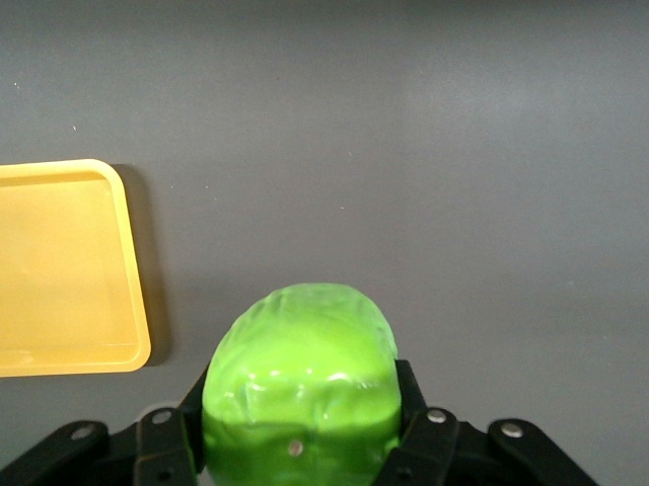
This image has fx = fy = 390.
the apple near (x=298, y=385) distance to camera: 10 cm.
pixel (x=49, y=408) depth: 55 cm.
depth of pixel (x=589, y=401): 51 cm.
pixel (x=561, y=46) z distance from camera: 42 cm.
